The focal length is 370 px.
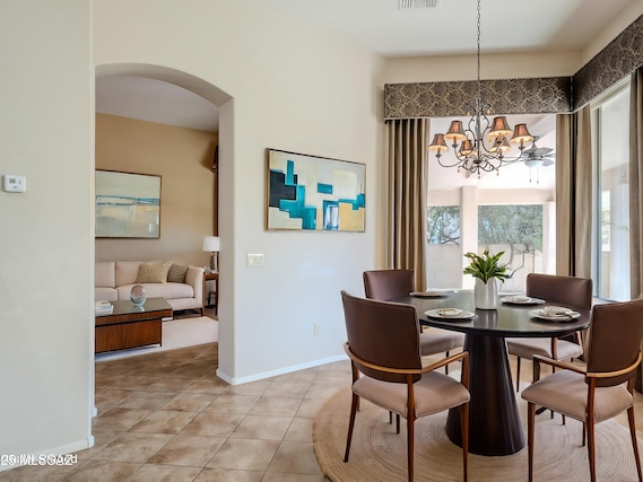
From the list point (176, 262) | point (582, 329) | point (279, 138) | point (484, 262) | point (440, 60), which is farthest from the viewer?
point (176, 262)

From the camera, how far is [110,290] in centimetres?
546

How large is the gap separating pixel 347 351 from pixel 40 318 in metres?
1.68

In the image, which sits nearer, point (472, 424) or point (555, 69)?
point (472, 424)

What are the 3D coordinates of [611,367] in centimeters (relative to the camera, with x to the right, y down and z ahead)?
(135, 59, 169)

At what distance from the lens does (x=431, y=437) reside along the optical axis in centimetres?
227

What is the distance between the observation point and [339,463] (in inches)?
78.6

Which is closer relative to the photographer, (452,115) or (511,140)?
(511,140)

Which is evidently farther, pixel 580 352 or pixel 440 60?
pixel 440 60

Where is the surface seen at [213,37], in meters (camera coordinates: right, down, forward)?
(-0.87, -1.65, 3.06)

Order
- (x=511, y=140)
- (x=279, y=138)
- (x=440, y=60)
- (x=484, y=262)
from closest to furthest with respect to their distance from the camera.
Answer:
(x=484, y=262) → (x=511, y=140) → (x=279, y=138) → (x=440, y=60)

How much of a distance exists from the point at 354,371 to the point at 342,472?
52cm

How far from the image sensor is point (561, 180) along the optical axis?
3840mm

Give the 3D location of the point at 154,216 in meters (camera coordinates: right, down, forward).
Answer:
(-2.88, -0.43, 6.56)

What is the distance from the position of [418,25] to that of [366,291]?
253 cm

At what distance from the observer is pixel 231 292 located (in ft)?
10.5

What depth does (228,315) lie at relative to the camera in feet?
10.6

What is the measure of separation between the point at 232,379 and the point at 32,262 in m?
1.71

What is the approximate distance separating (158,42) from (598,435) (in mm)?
4005

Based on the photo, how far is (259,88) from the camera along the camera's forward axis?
10.8 ft

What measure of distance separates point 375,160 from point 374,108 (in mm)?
562

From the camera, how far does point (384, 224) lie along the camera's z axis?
4097 millimetres

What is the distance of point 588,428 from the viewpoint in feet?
5.40
